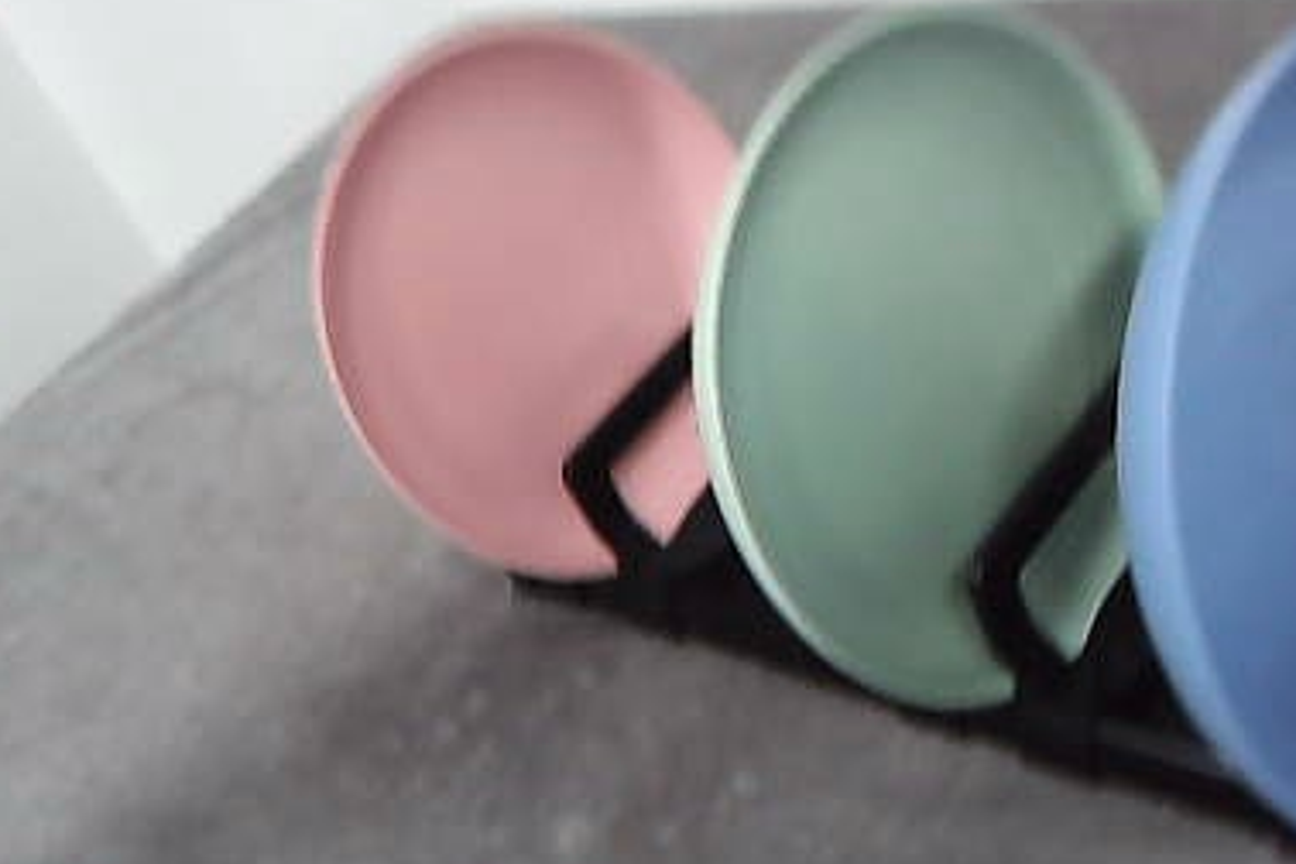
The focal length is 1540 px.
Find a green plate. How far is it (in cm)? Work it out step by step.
Location: (941, 207)
Edges: (807, 638), (1007, 18)
Span in pixels = √((1007 - 807)² + (638 - 18)²) = 651 px
Physical span ≈ 18.7 cm
Distance from the camera = focal length × physical span / span in pixels = 1540 × 18.7 / 651 = 44.2 cm
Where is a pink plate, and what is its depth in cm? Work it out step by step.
Location: (522, 197)
Edges: (427, 514), (577, 33)
Span in pixels = √((577 - 427)² + (514 - 33)²) = 504 px
Physical span ≈ 18.5 cm
Distance from the camera = focal length × physical span / span in pixels = 1540 × 18.5 / 504 = 56.5 cm
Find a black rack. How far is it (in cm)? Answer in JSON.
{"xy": [1095, 711], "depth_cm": 44.4}
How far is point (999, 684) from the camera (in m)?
0.452
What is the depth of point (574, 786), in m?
0.537
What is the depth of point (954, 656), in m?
0.452
